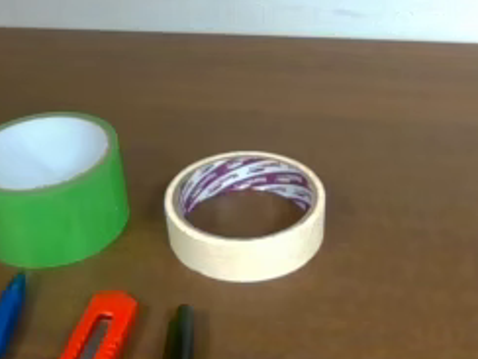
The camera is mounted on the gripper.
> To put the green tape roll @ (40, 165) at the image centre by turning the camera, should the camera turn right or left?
left
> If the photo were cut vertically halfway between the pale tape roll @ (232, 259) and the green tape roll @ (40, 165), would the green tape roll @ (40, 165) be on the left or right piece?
left
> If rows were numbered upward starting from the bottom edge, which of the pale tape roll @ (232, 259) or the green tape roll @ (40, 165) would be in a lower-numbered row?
the pale tape roll
